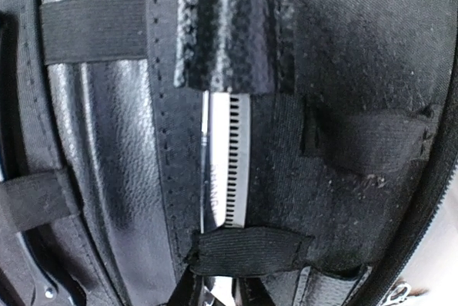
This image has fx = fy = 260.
| sideways offset of the elastic strap at <250, 250> from fingertips | Right: 1.1 centimetres. |
| sideways offset of the textured pocket at <231, 20> from fingertips | Right: 0.2 centimetres. |
| Image-frame vertical shift to point the gripper at the elastic strap at <250, 250> | Up. |
| forward reach from the fingertips to the textured pocket at <231, 20> | 0.6 centimetres. |
| the elastic strap at <250, 250> camera range | 8.4 centimetres. |
